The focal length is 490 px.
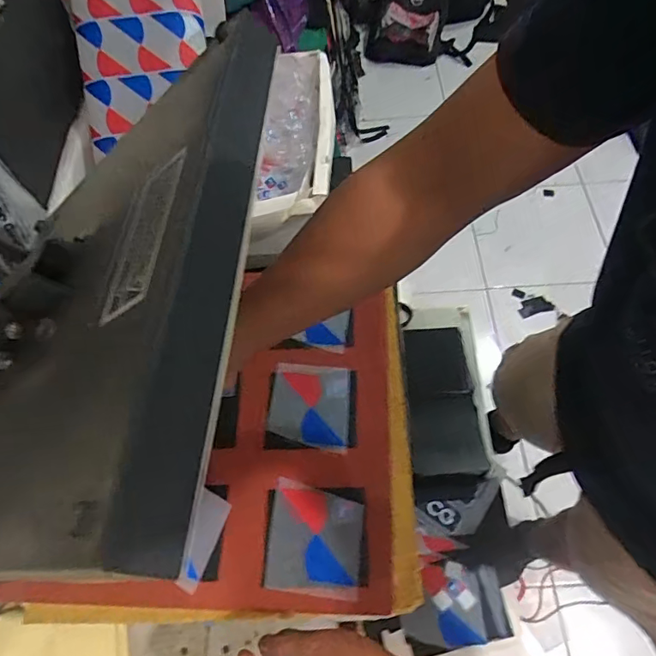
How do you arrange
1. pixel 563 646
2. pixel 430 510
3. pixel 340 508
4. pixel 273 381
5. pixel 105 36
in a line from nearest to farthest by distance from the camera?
pixel 340 508, pixel 273 381, pixel 430 510, pixel 105 36, pixel 563 646

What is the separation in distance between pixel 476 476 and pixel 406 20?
199.7 centimetres

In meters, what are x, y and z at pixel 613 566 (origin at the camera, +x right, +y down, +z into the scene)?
(0.348, 0.291, 0.598)

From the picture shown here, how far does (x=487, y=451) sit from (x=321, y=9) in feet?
3.547

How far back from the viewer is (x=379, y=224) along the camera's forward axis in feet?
1.214

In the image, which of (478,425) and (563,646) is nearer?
(478,425)

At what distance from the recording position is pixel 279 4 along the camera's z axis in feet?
3.059

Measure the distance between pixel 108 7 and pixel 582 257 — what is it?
1304 millimetres

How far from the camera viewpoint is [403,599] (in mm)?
454

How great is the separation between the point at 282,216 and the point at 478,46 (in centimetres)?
187.5

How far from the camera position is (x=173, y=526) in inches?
8.11

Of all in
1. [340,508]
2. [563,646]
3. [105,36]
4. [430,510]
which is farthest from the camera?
[563,646]

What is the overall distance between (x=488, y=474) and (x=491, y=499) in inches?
1.19

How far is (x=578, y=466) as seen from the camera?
0.508m

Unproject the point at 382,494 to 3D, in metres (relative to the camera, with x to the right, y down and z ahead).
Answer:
(0.056, 0.169, 0.500)

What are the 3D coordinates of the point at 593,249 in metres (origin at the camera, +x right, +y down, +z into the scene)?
(0.772, -0.226, 1.418)

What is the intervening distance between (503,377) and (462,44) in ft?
5.943

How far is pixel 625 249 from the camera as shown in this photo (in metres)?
0.331

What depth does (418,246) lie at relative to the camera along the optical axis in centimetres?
38.2

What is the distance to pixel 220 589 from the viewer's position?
1.535ft

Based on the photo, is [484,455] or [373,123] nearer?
[484,455]

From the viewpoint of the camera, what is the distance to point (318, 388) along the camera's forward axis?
550 millimetres

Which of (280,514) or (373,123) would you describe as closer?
(280,514)
